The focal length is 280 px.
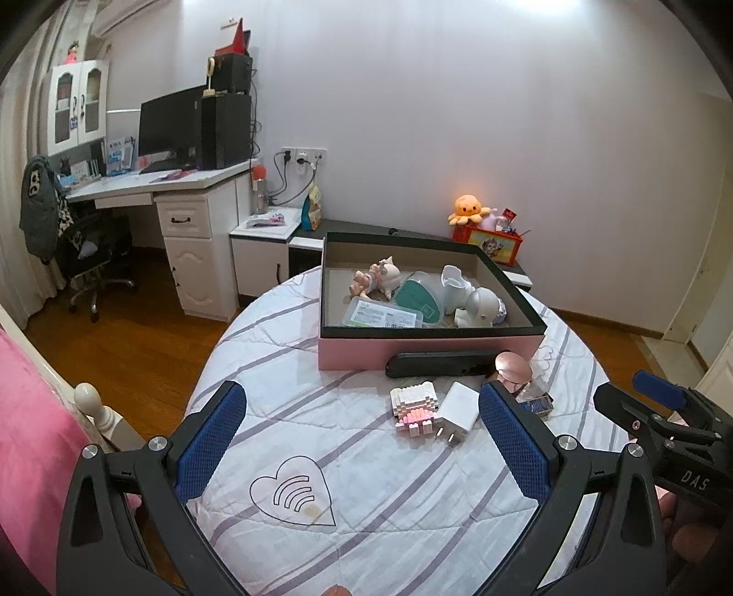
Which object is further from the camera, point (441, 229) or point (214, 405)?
point (441, 229)

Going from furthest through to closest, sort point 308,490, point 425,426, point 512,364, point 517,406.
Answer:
point 512,364, point 425,426, point 308,490, point 517,406

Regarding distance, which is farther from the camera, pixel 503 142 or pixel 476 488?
pixel 503 142

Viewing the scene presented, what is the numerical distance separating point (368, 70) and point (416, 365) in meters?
1.40

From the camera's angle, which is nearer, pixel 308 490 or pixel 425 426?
pixel 308 490

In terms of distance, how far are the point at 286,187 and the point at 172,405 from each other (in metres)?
1.21

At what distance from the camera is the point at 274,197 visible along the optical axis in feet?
4.74

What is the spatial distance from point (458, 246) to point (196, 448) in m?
0.49

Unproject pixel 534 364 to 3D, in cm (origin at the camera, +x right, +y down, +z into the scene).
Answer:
(23.9, 8.6, 32.5)

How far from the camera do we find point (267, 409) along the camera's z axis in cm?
24.1

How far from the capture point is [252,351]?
297 mm

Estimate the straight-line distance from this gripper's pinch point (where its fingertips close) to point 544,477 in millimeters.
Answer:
93

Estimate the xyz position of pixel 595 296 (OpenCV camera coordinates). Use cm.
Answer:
(174.6, -3.3, 154.5)

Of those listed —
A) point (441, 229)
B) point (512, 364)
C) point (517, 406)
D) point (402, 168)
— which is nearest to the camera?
point (517, 406)

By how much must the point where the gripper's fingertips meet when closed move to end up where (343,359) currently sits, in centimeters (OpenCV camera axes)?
(-1.6, 2.5, 15.6)

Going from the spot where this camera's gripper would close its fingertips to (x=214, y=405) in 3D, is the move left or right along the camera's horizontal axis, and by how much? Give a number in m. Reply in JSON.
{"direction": "left", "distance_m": 0.051}

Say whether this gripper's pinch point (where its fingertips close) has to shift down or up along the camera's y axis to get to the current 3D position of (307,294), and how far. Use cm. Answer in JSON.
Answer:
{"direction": "up", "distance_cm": 4.5}

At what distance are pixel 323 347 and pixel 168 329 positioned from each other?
4.422 feet

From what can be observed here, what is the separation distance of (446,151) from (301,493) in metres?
1.47

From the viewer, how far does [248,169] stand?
1.24 meters

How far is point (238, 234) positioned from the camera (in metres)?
1.20

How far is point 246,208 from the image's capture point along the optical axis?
1.31 metres

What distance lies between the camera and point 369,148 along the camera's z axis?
1.27m

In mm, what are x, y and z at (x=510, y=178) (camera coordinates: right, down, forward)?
(803, -656, 1250)

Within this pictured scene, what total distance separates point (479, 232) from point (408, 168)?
0.48m

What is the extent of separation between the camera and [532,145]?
1.12 meters

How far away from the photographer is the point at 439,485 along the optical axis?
7.71 inches
